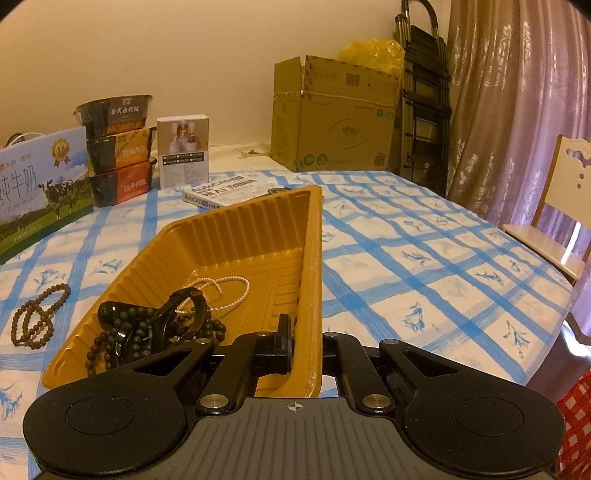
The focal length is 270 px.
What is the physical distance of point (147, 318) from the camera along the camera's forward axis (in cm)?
19.8

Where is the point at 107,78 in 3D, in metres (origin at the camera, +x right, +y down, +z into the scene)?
(-0.820, -0.773, 0.808)

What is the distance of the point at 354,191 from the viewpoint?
733 millimetres

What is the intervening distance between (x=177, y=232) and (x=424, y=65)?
1.730 m

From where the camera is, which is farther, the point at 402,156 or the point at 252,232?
the point at 402,156

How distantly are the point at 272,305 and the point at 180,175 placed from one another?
1.812 ft

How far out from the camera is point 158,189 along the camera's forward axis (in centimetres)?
64.0

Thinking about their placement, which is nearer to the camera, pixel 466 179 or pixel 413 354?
pixel 413 354

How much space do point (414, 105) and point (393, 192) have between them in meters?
0.951

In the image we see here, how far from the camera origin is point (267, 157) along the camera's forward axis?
42.00 inches

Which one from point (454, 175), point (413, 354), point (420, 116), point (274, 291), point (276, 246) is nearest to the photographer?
point (413, 354)

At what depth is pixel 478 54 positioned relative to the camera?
1074mm

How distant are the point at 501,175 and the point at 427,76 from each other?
74.9 centimetres

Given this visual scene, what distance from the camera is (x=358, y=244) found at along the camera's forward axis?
0.458 meters

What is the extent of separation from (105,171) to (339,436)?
0.678 meters

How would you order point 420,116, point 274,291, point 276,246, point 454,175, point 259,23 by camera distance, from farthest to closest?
1. point 454,175
2. point 420,116
3. point 259,23
4. point 276,246
5. point 274,291

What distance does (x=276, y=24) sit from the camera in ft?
3.236

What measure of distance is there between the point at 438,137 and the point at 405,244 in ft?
4.855

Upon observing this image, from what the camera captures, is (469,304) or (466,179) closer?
(469,304)

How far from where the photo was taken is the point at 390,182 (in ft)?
2.861

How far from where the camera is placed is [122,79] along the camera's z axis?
846mm

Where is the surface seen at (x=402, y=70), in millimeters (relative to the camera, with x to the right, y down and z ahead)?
(524, -907, 1060)

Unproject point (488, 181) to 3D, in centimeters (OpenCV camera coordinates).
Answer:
(117.2, -45.1, 133.5)
